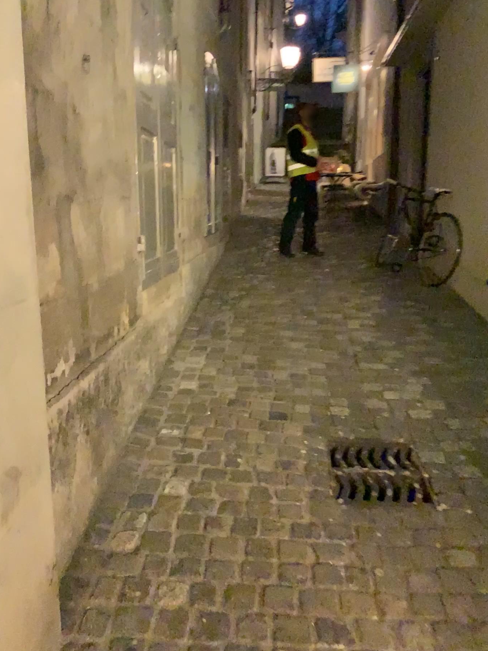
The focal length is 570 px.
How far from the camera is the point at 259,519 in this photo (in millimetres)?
2032

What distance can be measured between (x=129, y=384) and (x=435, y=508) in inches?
54.5

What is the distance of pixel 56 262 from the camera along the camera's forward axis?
1.75 meters

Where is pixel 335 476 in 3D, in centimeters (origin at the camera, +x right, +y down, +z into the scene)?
(37, 61, 233)

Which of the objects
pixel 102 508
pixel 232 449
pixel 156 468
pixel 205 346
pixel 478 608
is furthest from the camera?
pixel 205 346

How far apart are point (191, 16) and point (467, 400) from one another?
354 cm

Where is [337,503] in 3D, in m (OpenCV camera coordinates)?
(0.35, 0.66, 2.15)

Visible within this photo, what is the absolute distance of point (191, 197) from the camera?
478 cm

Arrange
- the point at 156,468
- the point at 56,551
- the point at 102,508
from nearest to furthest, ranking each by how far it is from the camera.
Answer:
the point at 56,551
the point at 102,508
the point at 156,468

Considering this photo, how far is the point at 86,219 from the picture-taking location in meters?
2.02

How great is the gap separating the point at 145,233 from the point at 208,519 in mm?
1474

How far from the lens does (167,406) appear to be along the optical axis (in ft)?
9.37

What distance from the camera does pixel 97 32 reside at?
2.08 metres

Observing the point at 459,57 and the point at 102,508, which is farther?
the point at 459,57

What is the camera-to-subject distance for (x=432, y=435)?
2.64m

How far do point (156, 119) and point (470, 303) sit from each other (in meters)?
2.79

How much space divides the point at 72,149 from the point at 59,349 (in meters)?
0.65

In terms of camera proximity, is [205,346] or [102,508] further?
[205,346]

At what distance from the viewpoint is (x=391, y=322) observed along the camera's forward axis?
4.27m

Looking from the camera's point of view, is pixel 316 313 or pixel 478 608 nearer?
pixel 478 608

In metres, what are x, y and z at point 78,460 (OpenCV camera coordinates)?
(-0.55, 0.44, 1.90)

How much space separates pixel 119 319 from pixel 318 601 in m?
1.37

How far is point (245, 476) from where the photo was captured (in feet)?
7.53
